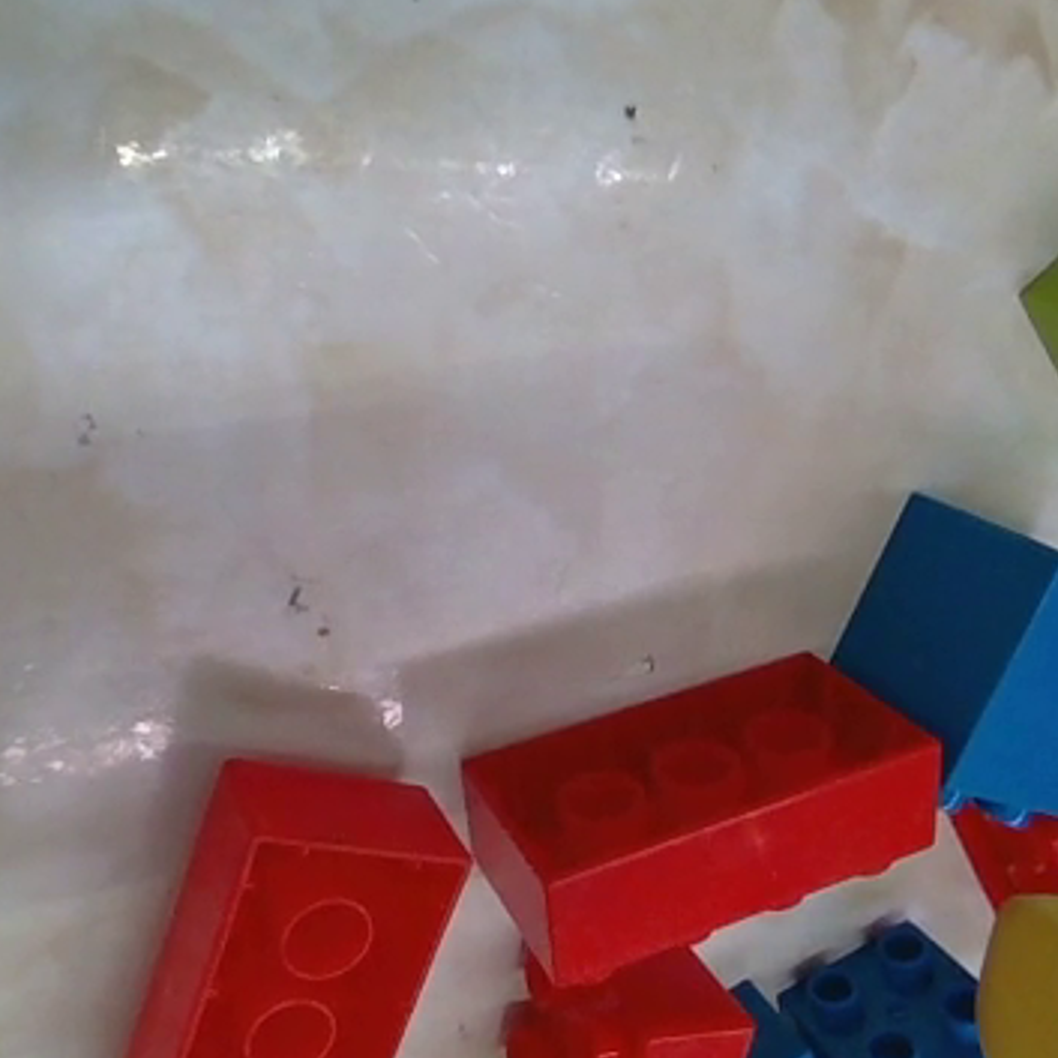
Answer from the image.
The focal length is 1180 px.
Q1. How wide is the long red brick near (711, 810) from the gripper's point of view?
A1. 3.7 cm or so.

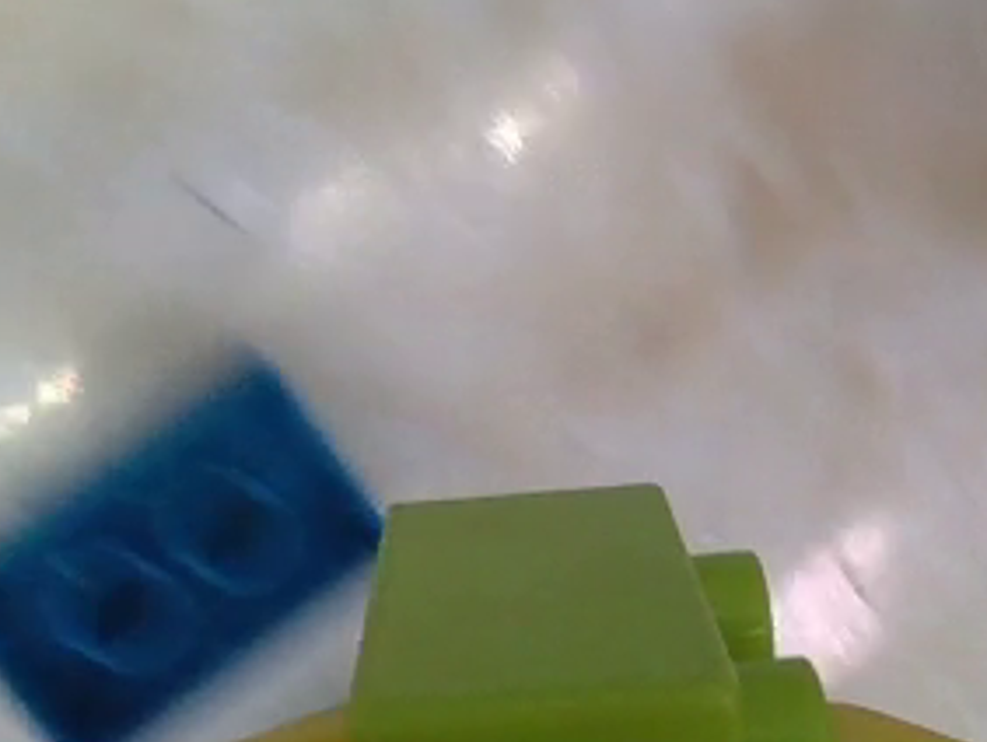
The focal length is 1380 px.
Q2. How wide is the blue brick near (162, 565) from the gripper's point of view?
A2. 2.9 cm or so.

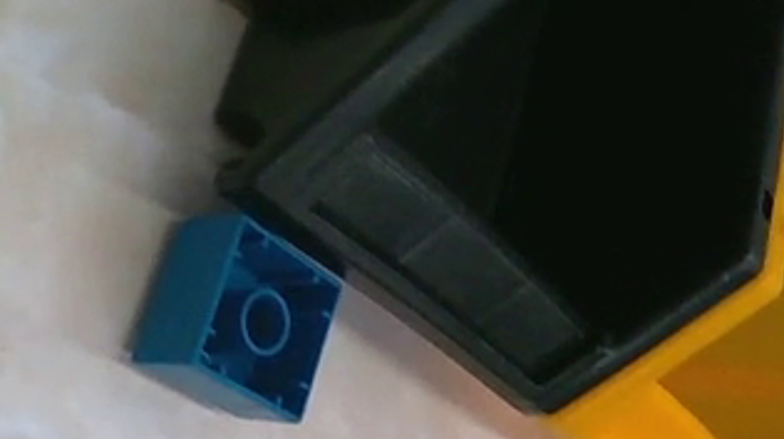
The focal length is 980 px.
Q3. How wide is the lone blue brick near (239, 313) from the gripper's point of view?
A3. 3.7 cm or so.

